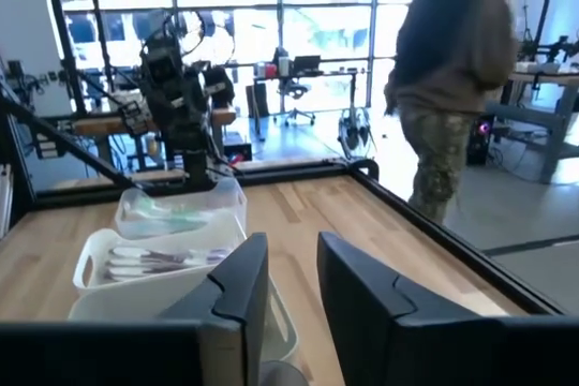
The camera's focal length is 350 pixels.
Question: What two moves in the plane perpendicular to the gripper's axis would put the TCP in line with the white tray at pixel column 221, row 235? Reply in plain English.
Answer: Go 7.7 cm to the left and 18.7 cm down.

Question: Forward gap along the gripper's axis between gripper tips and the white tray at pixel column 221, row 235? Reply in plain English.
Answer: Roughly 36.2 cm.

